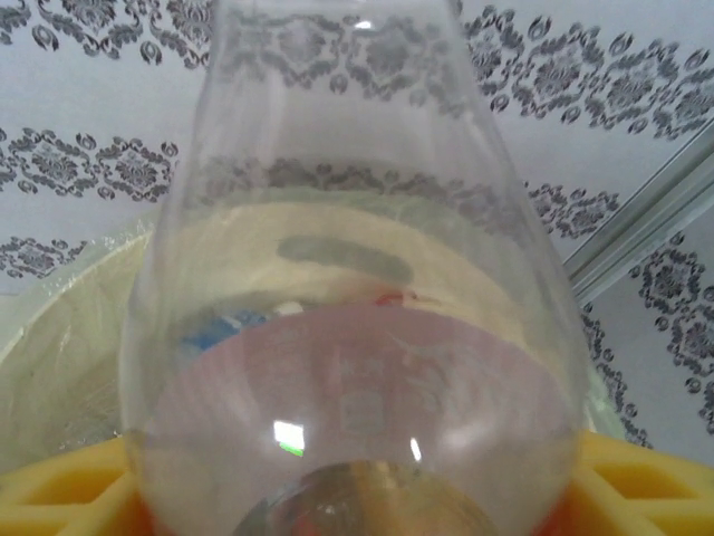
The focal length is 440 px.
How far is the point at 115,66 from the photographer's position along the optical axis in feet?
0.913

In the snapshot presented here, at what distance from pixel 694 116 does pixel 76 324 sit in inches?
17.39

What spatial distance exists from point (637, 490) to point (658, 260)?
0.428 m

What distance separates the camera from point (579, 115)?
33.4 cm

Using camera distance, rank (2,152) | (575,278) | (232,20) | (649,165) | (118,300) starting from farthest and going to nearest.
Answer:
(575,278) > (649,165) > (2,152) > (232,20) > (118,300)

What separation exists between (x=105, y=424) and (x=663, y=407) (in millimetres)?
458

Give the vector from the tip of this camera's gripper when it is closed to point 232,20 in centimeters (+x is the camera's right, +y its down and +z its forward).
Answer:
(-7.5, -18.6, 16.7)

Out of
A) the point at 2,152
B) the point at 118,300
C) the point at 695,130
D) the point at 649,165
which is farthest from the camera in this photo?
the point at 649,165

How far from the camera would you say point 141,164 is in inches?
13.61

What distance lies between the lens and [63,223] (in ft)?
1.296

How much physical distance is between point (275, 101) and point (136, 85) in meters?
0.091

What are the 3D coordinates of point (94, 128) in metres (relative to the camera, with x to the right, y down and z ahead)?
(-0.191, -0.104, 0.315)

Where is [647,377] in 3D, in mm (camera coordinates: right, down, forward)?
(284, 103, 425)

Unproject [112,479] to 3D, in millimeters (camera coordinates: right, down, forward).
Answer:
(-39, 33, 69)

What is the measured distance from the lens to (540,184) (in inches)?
15.53

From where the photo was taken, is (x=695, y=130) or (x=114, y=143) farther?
(x=695, y=130)

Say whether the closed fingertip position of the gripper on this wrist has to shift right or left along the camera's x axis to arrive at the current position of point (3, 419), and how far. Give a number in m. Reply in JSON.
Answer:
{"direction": "left", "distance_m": 0.139}

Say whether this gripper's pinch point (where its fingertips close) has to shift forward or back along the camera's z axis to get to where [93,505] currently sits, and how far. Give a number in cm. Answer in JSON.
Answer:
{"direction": "back", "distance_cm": 3.4}

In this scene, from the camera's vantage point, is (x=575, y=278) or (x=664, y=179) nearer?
(x=664, y=179)

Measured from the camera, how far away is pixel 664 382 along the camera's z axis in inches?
15.98

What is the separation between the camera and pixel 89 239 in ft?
1.368

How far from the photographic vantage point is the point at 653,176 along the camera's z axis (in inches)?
15.39

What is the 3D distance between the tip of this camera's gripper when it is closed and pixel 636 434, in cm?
45.7

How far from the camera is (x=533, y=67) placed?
0.981 ft

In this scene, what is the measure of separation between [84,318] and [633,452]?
0.707ft

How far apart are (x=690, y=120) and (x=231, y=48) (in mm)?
350

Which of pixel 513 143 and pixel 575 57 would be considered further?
pixel 513 143
